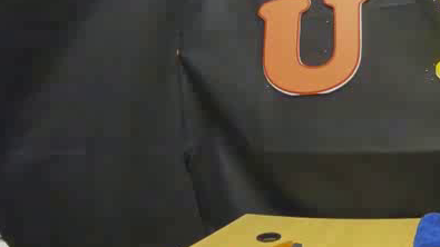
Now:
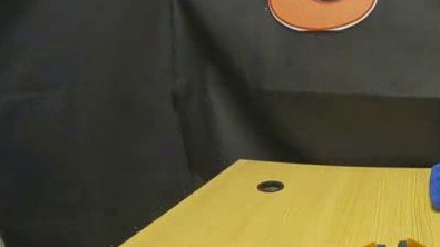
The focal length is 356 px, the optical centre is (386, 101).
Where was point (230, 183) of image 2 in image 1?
[232, 233]
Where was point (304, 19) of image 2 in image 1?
[296, 84]
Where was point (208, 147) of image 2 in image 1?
[220, 204]
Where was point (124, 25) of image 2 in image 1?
[135, 91]
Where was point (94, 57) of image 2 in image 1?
[109, 120]
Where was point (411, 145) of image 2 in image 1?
[404, 197]
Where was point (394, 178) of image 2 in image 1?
[385, 228]
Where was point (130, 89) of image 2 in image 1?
[144, 149]
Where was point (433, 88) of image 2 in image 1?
[419, 141]
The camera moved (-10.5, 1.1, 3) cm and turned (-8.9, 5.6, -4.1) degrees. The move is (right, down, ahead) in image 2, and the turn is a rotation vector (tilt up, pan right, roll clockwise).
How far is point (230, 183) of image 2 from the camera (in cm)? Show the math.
Match in image 1: (232, 233)
Lens distortion: too large to triangulate
Depth by eye ≈ 65.5 cm
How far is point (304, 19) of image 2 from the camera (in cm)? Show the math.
Match in image 1: (296, 84)
Lens distortion: too large to triangulate
Depth by eye ≈ 77.1 cm
